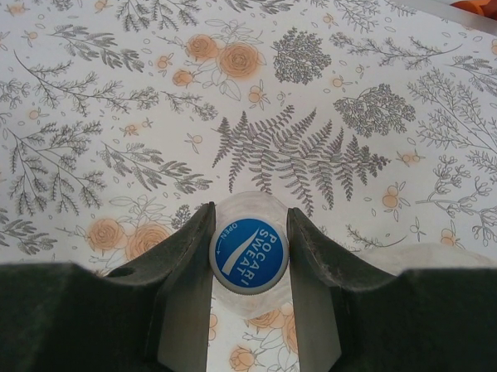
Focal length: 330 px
[request] If this were one lens of a stereo pair, which would show the smaller disparity between left and right images: the blue cap seen at (249,254) or the standing bottle seen at (239,304)?
[A] the blue cap [B] the standing bottle
[reply] B
[request] If both were the same real size, which would look smaller in the photo: the standing bottle seen at (239,304) or the blue cap seen at (249,254)?
[A] the blue cap [B] the standing bottle
[reply] B
